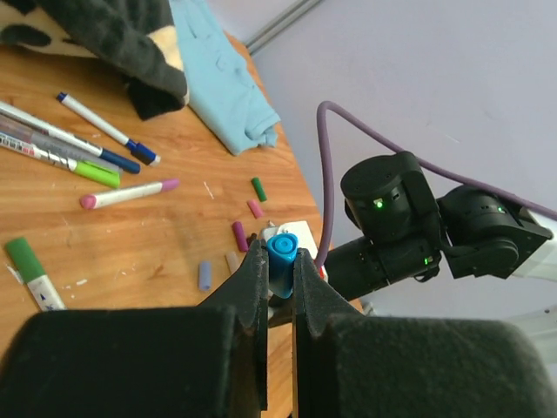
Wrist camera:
the spot at [359, 105] depth estimate: 80.0 centimeters
the spot at [183, 279]/the spot at [481, 91] farther from lens: The spot at [481, 91]
far object the spot at [145, 192] vs the spot at [224, 49]: The spot at [224, 49]
camera-to-spot at [449, 390] distance: 3.0 centimeters
